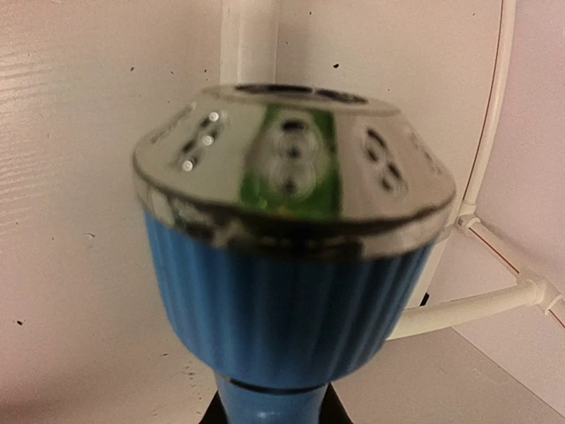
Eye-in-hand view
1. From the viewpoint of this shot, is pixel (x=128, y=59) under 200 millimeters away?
Yes
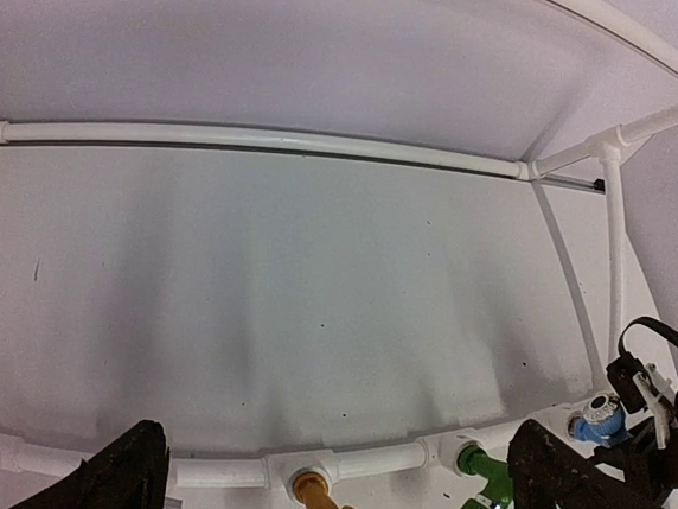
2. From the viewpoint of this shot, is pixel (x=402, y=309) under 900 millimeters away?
Yes
